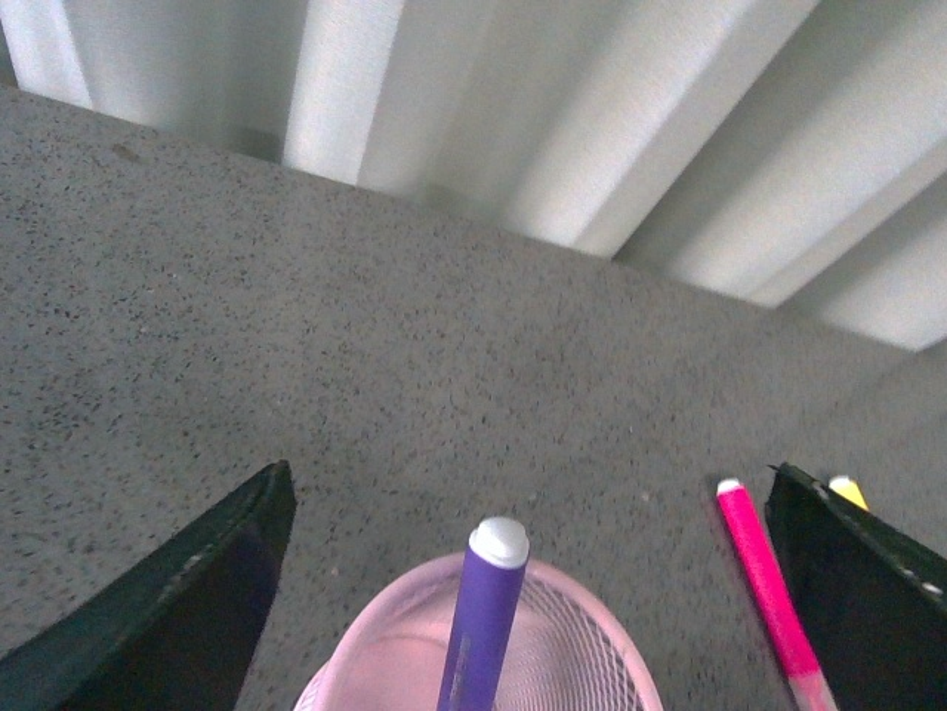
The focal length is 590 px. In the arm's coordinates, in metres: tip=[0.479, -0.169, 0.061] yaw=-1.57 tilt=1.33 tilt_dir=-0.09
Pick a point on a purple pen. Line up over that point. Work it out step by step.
Purple pen: at (483, 622)
Going straight down, the gripper lands at: (413, 617)
Gap right in the picture ≈ 0.015 m
Gap up in the picture ≈ -0.002 m
Picture right, in the arm's axes = (cos(yaw), sin(yaw)) = (cos(-1.57), sin(-1.57)) = (0.001, -1.000)
Picture up, in the arm's axes = (-sin(yaw), cos(yaw)) = (1.000, 0.001)
Move = gap right · picture right + gap up · picture up = 0.015 · (0.001, -1.000) + (-0.002) · (1.000, 0.001) = (-0.002, -0.015) m
Target = tip + move = (0.479, -0.169) + (-0.002, -0.015) = (0.477, -0.184) m
Length of the move = √((-0.002)² + (-0.015)²) = 0.015 m
Already lined up (within 0.02 m)? 0.015 < 0.02, so yes
